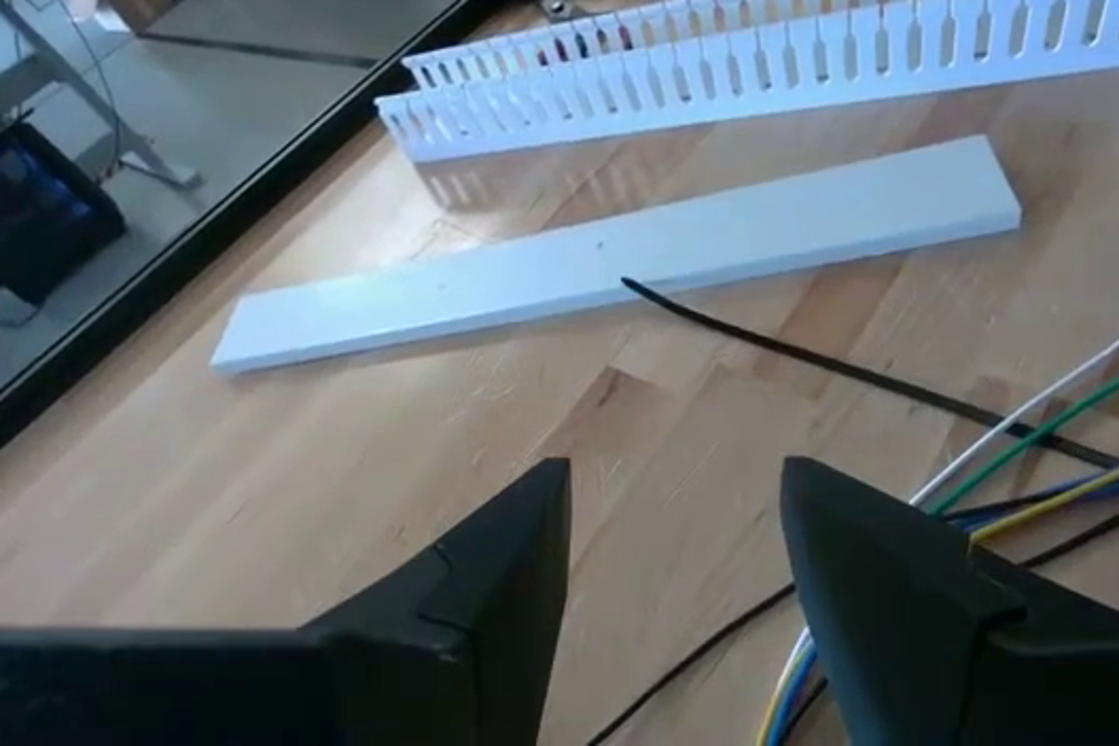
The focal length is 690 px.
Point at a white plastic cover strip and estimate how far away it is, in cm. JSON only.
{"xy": [927, 196], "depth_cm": 28.6}
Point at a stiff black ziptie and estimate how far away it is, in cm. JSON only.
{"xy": [897, 386], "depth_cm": 24.6}
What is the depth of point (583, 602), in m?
0.234
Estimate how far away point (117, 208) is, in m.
2.912
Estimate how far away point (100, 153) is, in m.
3.026
